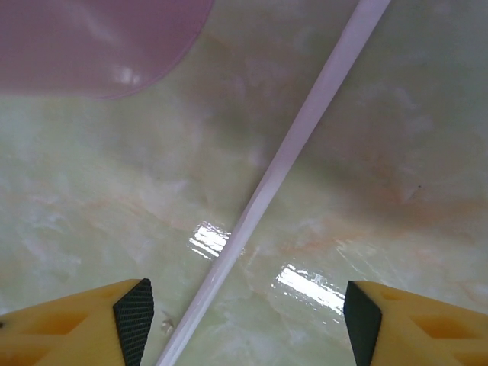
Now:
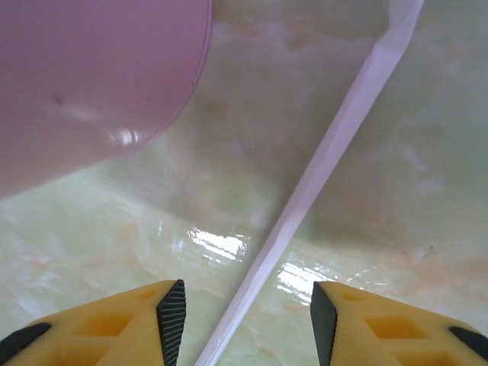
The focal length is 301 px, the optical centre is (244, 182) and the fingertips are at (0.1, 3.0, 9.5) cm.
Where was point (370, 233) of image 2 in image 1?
[362, 171]
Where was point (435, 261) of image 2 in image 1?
[422, 201]
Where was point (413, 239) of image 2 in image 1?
[402, 178]
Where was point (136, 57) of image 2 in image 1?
out of view
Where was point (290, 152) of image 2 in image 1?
[287, 89]
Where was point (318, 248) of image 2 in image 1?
[310, 188]
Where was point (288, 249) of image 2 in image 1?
[281, 189]
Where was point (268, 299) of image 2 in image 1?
[261, 240]
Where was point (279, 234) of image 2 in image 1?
[272, 175]
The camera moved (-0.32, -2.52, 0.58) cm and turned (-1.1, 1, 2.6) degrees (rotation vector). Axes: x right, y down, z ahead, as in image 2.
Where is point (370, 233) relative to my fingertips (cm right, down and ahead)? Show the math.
Match in image 1: (362, 171)
Lens distortion: small
Corrected for the turn = (362, 171) rotated by (1.1, -1, -2.6) degrees = (355, 160)
Parallax in y = 160 − 233 = -73 px
Pixels from centre = 160 − 182 = -22 px
Depth = (focal length × move down − pixels from centre × move ahead) ÷ parallax = (301 × (-2.52) − (-22) × 0.58) ÷ (-73) = (-758.52 − (-12.76)) ÷ (-73) = -745.76 ÷ (-73) = 10.2 cm
Right of the camera = (x − centre x) × depth ÷ focal length = (370 − 244) × 10.2 ÷ 301 = 4.3 cm
Down from the camera = (y − centre y) × depth ÷ focal length = (233 − 182) × 10.2 ÷ 301 = 1.7 cm
Offset = (right, down, depth) − fingertips = (4.3, 1.7, 10.2) − (0.1, 3.0, 9.5) = (4.2, -1.3, 0.7) cm
Is that point where the fingertips would close? maybe
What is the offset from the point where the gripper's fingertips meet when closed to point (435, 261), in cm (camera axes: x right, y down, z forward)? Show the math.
Match in image 1: (422, 201)
Lens distortion: small
Corrected for the turn = (422, 201) rotated by (1.1, -1, -2.6) degrees = (415, 187)
Parallax in y = 187 − 261 = -74 px
Pixels from centre = 187 − 182 = 5 px
Depth = (focal length × move down − pixels from centre × move ahead) ÷ parallax = (301 × (-2.52) − 5 × 0.58) ÷ (-74) = (-758.52 − 2.9) ÷ (-74) = -761.42 ÷ (-74) = 10.3 cm
Right of the camera = (x − centre x) × depth ÷ focal length = (435 − 244) × 10.3 ÷ 301 = 6.5 cm
Down from the camera = (y − centre y) × depth ÷ focal length = (261 − 182) × 10.3 ÷ 301 = 2.7 cm
Offset = (right, down, depth) − fingertips = (6.5, 2.7, 10.3) − (0.1, 3.0, 9.5) = (6.4, -0.3, 0.8) cm
Is that point where the fingertips would close? no
